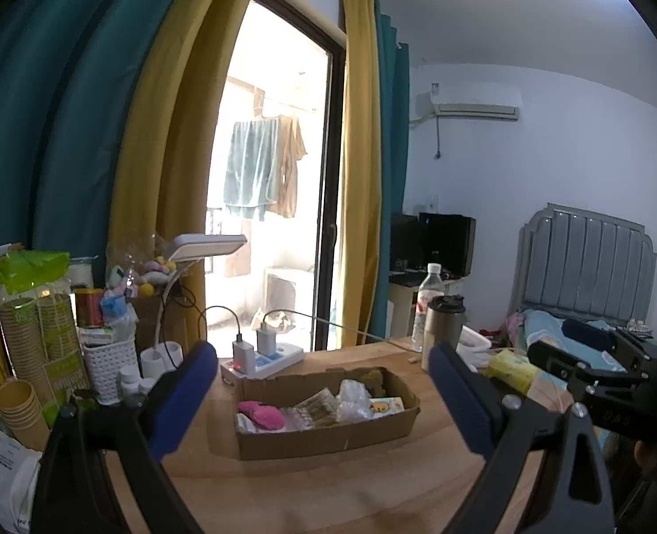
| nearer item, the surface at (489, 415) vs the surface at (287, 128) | the surface at (489, 415) |
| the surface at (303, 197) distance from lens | 1891 mm |
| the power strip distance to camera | 539 mm |
